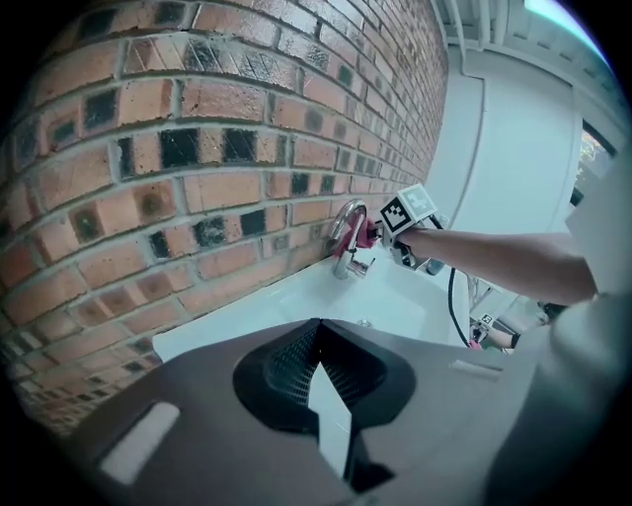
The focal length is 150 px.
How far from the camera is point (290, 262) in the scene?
355 mm

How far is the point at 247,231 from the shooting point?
237mm

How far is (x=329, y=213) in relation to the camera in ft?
1.223

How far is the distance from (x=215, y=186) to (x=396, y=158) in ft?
2.044

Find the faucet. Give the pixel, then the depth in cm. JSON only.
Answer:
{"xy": [343, 264], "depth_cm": 42.0}

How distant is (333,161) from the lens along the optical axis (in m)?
0.293

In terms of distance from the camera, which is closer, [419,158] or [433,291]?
[433,291]

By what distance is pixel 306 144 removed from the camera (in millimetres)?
229

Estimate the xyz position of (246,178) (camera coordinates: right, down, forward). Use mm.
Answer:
(-102, -105, 192)

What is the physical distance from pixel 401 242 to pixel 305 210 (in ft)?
0.695

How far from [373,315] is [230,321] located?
36.8cm

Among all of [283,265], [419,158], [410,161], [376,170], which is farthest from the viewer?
[419,158]

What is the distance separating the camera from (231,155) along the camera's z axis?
0.161 m

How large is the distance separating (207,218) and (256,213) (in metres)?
0.077

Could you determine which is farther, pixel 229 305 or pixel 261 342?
pixel 229 305

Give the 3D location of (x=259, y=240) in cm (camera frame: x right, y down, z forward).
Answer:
(-10.5, -1.9, 26.2)

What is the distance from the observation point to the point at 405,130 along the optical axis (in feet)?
1.460

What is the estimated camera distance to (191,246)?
0.177m
